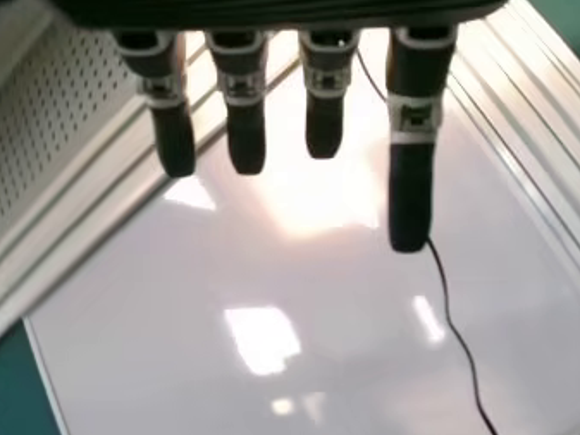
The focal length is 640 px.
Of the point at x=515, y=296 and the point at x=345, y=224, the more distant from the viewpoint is the point at x=345, y=224.
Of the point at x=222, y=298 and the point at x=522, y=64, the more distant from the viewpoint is the point at x=222, y=298.
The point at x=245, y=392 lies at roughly 669 mm from the camera.
